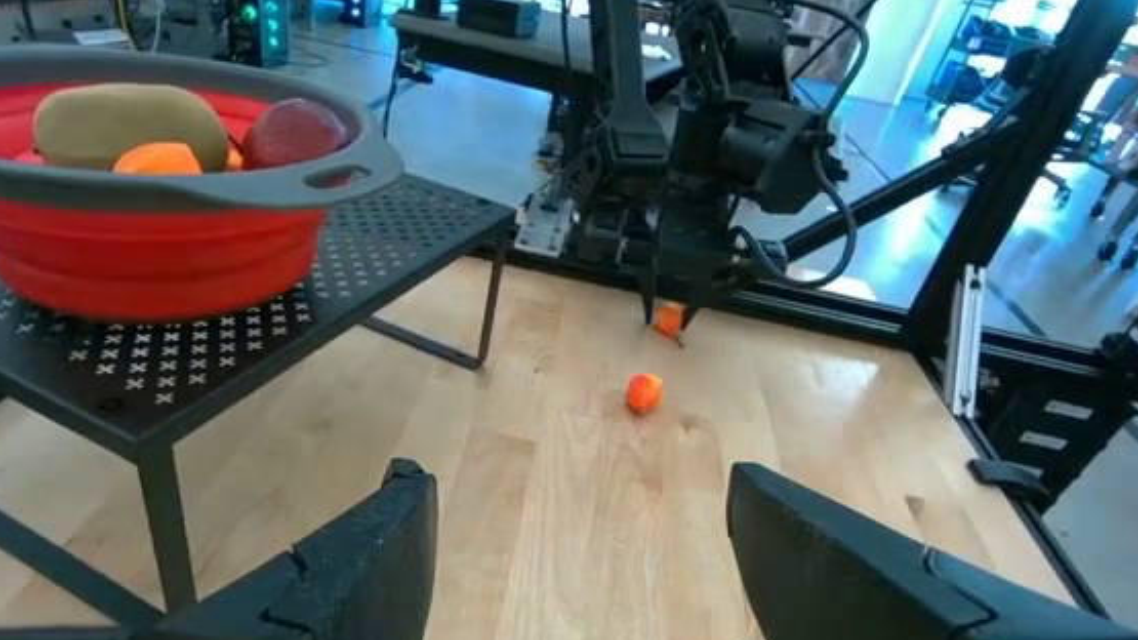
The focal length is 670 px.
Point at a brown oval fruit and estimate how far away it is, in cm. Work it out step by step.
Pixel: (298, 132)
Edge pixels: (243, 143), (338, 119)
Apparent size = √((338 − 243)² + (143 − 119)²) = 98 px
True size ≈ 4.2 cm
Distance from the camera = focal length × true size / apparent size = 670 × 4.2 / 98 = 28.7 cm
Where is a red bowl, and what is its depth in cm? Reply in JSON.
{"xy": [119, 249], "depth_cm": 24.1}
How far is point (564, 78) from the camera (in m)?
1.138
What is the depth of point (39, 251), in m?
0.243
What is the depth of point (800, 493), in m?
0.093
